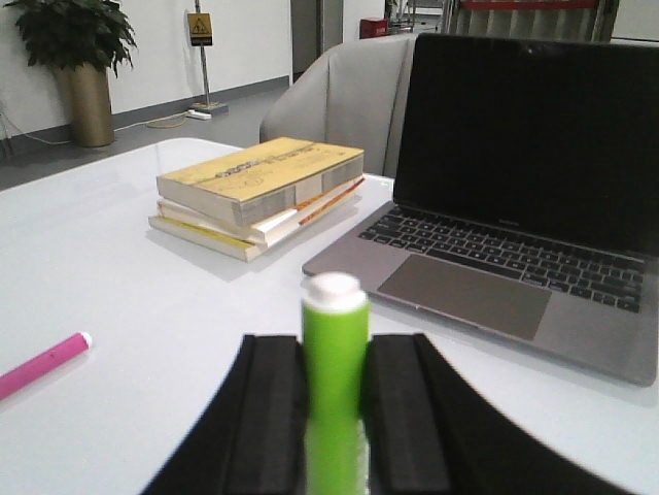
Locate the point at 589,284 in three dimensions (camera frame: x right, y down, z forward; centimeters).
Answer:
(24.8, 4.6, 48.3)

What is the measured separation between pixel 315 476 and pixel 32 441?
28.5 cm

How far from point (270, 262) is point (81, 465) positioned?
26.4 centimetres

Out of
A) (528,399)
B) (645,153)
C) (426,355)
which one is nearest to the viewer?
(426,355)

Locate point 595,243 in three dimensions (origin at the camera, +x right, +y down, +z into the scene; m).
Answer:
(0.288, 0.009, 0.547)

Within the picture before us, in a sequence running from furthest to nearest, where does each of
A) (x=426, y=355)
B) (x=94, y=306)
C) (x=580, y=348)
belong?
(x=94, y=306)
(x=580, y=348)
(x=426, y=355)

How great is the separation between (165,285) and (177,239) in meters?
0.096

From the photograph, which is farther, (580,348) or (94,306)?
(94,306)

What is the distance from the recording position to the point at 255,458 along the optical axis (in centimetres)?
8.0

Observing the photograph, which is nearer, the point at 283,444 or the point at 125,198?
the point at 283,444

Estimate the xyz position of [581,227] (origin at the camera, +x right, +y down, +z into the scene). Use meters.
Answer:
(0.275, -0.009, 0.551)

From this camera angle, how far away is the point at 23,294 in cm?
47.3

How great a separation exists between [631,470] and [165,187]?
1.628 ft

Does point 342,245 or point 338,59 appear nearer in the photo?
point 342,245

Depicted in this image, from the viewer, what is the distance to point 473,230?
58.4 cm

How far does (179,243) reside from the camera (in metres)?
0.565

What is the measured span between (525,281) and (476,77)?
0.235 m

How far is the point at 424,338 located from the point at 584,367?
335 mm

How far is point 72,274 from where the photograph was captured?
50.4 cm

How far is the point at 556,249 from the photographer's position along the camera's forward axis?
0.545m

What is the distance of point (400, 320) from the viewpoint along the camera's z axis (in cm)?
44.2

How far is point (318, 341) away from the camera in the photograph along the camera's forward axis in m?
0.105

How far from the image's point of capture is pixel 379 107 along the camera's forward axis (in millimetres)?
1056
